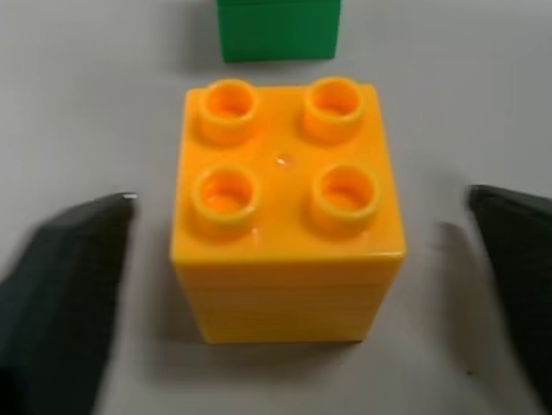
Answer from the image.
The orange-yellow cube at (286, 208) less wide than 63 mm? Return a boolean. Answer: true
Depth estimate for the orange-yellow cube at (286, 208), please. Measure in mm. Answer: 78
